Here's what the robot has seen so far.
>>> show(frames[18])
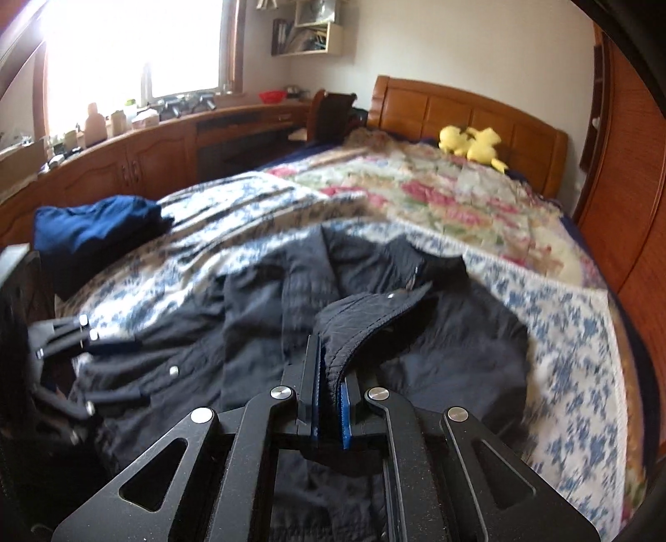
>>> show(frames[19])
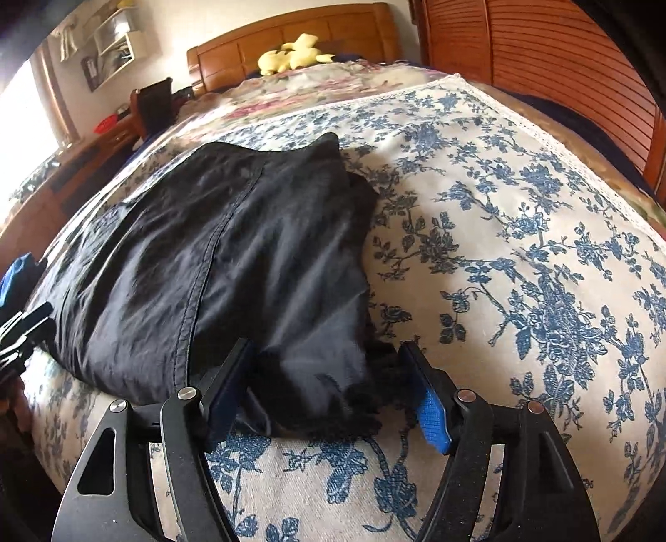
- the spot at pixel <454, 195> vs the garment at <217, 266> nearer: the garment at <217, 266>
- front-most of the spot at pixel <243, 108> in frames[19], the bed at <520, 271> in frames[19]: the bed at <520, 271> in frames[19]
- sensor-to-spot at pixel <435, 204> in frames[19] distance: 20.4 cm
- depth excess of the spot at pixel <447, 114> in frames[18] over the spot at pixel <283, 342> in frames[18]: 98.0 cm
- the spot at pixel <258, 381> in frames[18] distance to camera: 27.7 cm
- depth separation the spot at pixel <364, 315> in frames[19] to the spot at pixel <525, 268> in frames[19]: 2.3 cm
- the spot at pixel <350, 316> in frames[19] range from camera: 11.1 cm
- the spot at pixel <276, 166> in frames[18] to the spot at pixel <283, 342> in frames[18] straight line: 84.6 cm
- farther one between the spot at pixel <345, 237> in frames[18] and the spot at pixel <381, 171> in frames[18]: the spot at pixel <381, 171> in frames[18]
